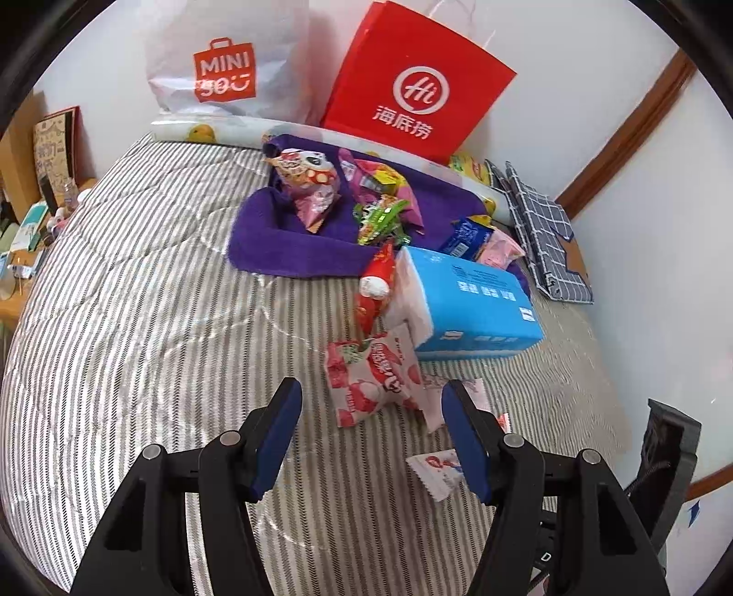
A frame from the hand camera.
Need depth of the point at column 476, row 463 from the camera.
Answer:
70mm
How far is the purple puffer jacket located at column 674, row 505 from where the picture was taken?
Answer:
No purple puffer jacket in view, so I can't say.
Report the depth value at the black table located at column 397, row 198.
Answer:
I can't find the black table in this picture.
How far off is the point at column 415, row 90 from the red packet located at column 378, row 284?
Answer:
343mm
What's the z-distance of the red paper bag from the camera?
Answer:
323mm
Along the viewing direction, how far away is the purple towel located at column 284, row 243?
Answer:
214mm
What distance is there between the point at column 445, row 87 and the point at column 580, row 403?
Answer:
519mm
